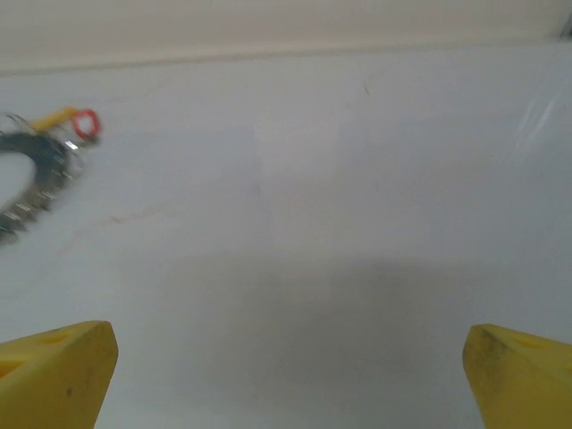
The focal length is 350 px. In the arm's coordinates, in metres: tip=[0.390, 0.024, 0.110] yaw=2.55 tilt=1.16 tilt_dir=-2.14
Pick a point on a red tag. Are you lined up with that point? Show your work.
Red tag: pixel (86, 116)
Where the gripper would land if it went straight down: (301, 415)
Gap right in the picture: about -0.208 m
Gap up in the picture: about 0.264 m
Picture right, in the arm's axes = (cos(yaw), sin(yaw)) = (cos(2.55), sin(2.55)) = (-0.830, 0.558)
Picture up, in the arm's axes = (-sin(yaw), cos(yaw)) = (-0.558, -0.830)
Move = gap right * picture right + gap up * picture up = -0.208 * (-0.830, 0.558) + 0.264 * (-0.558, -0.830) = (0.025, -0.335) m
Goal = tip + move = (0.390, 0.024) + (0.025, -0.335) = (0.415, -0.311) m
Length of the move = sqrt(0.025^2 + (-0.335)^2) = 0.336 m
Lined up (within 0.02 m)? 0.336 >= 0.02, so no
